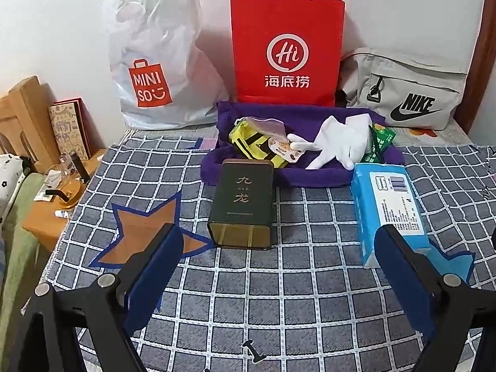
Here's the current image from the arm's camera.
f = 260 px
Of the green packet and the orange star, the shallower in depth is the orange star.
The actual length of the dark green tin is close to thirteen centimetres.
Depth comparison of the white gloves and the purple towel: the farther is the purple towel.
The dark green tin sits thirty-two centimetres from the camera.
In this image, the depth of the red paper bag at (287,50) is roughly forty-nine centimetres.
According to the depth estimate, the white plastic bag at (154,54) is forty centimetres from the camera.
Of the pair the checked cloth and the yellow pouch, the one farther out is the yellow pouch.
